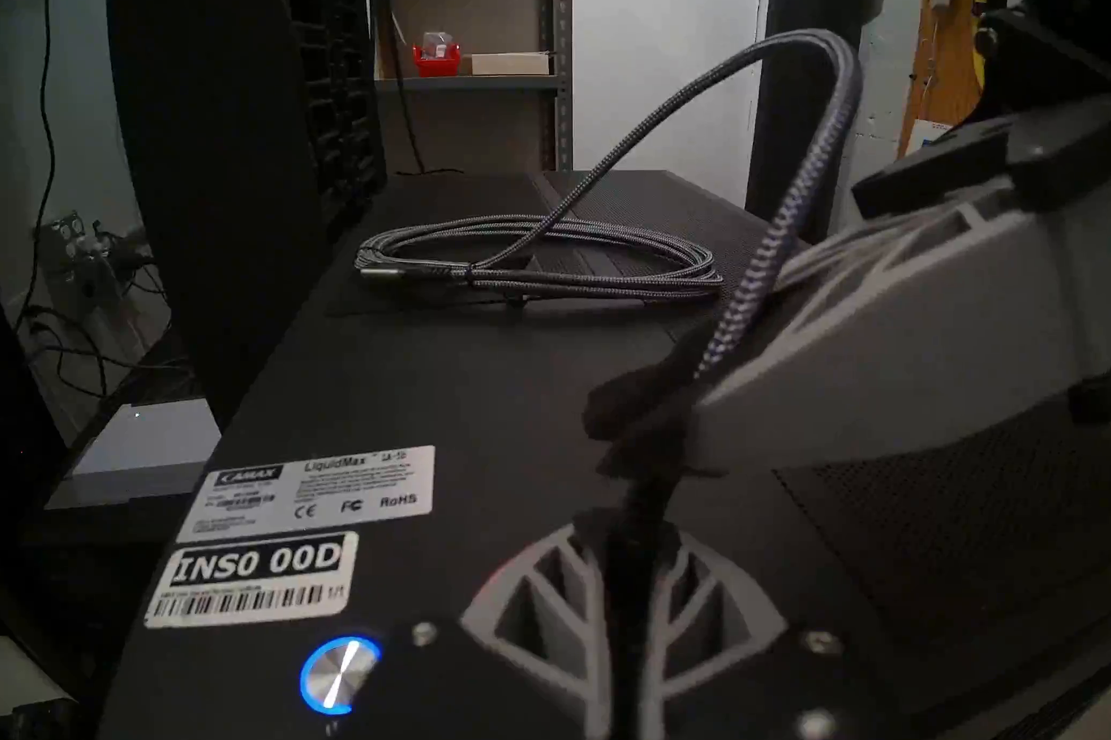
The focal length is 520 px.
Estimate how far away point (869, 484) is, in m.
0.153
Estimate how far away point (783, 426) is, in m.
0.070
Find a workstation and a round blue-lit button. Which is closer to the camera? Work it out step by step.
Workstation: at (462, 541), depth ≈ 12.9 cm
Round blue-lit button: at (338, 667), depth ≈ 9.8 cm
Compare the depths: 9.8 < 12.9
Closer: round blue-lit button
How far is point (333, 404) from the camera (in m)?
0.179
